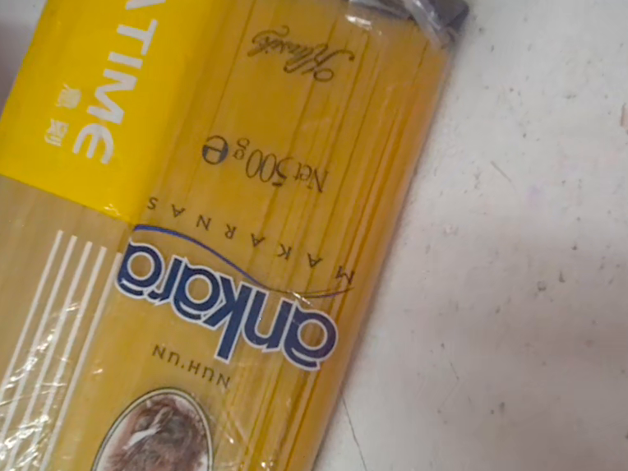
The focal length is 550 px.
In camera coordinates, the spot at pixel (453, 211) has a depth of 18.2 cm.
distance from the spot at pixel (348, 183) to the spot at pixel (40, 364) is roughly 12.2 cm
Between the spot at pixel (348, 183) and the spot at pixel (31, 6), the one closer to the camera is the spot at pixel (348, 183).
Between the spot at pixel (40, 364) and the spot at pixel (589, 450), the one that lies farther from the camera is the spot at pixel (40, 364).
